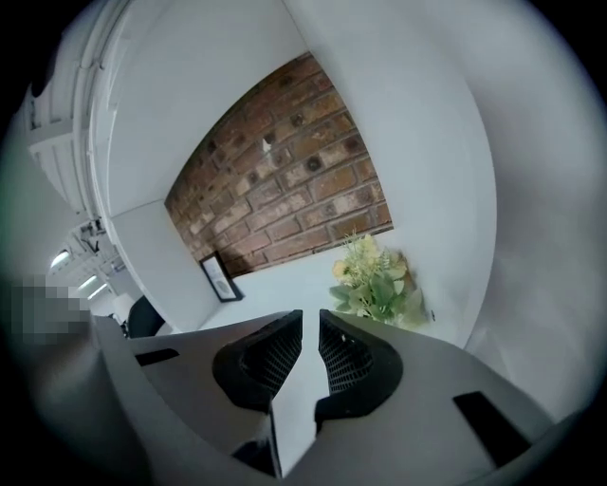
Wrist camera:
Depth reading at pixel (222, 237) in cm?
51.5 cm
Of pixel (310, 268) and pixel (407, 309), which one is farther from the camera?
pixel (310, 268)
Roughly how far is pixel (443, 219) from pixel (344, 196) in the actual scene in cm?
27.3 cm
